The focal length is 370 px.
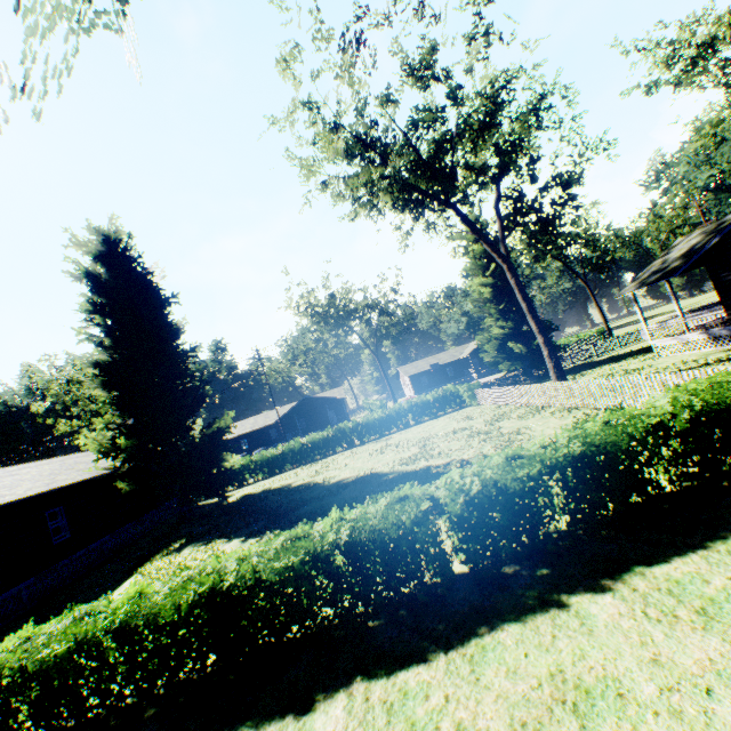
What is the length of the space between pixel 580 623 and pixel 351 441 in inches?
1060

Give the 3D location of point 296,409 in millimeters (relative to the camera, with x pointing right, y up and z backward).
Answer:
(-10629, -6764, -56219)

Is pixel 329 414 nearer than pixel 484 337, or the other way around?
pixel 484 337

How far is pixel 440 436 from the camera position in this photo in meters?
21.9

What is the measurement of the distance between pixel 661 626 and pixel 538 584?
1.75m

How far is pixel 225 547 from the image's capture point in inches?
564

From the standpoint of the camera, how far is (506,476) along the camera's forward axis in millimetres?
6609

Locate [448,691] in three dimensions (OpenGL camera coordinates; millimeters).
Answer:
(1038, -4088, -4582)

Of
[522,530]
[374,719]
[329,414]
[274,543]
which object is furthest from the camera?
[329,414]

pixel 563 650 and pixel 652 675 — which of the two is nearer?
pixel 652 675

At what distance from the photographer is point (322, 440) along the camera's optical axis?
31.5 meters

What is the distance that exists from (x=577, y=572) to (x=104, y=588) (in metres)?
17.1

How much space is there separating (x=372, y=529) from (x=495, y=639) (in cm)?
233

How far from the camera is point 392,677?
5.10 metres

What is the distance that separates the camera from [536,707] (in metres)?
4.01

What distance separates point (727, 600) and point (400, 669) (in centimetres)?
427

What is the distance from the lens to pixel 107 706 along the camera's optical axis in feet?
19.9

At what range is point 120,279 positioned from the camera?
22266 mm

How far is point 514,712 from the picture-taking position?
404 centimetres

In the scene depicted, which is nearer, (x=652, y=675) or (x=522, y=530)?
(x=652, y=675)

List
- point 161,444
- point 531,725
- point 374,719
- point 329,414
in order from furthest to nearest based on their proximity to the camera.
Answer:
point 329,414
point 161,444
point 374,719
point 531,725

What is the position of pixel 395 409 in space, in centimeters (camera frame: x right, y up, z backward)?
(266, -387, -3216)

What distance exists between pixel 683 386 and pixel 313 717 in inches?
357
